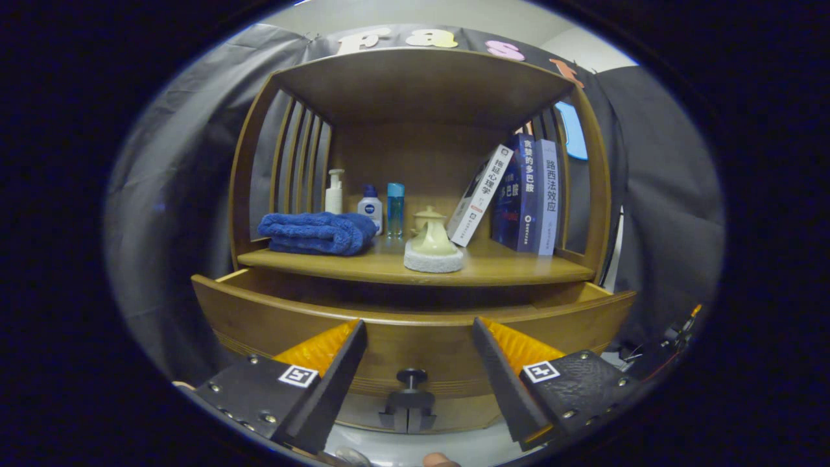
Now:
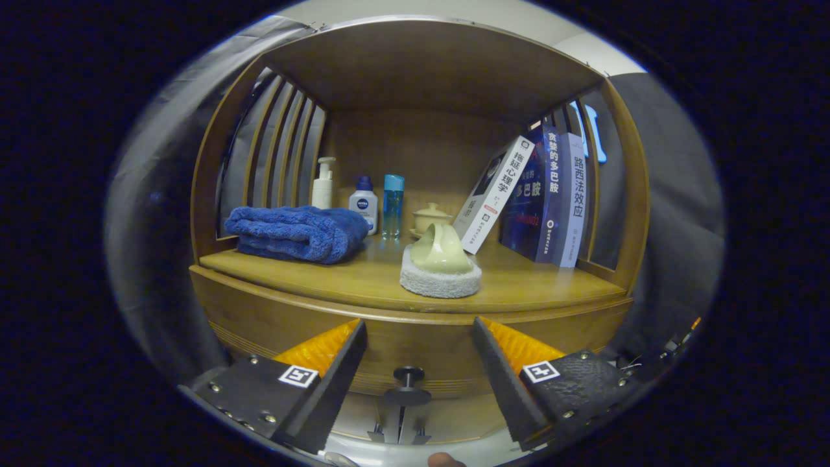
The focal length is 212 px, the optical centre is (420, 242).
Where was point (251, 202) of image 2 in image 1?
[277, 209]
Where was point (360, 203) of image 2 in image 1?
[368, 209]
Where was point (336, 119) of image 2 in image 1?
[340, 133]
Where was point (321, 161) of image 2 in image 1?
[332, 172]
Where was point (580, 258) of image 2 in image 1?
[556, 247]
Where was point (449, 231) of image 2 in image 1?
[438, 226]
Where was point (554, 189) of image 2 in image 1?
[529, 189]
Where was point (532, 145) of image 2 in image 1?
[510, 152]
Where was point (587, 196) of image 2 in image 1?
[559, 193]
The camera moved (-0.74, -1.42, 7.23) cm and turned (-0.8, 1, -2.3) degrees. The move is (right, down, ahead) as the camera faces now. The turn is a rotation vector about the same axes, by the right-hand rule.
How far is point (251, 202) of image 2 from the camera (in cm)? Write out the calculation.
Match in image 1: (277, 209)
Lens distortion: too large to triangulate
Estimated depth ~ 24.2 cm
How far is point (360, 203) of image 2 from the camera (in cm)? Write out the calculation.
Match in image 1: (368, 209)
Lens distortion: small
Without the rotation = (368, 209) rotated by (0.8, -1, 2.3) degrees = (365, 204)
Shift in x = 365 - 360 = 5 px, too small to triangulate
Estimated depth ~ 41.0 cm
